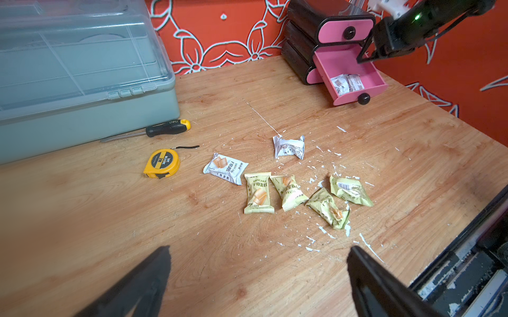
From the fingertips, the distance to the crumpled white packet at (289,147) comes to 32.7 centimeters.
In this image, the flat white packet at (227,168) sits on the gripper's left.
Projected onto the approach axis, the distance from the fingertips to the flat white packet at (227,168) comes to 24.8 centimeters.
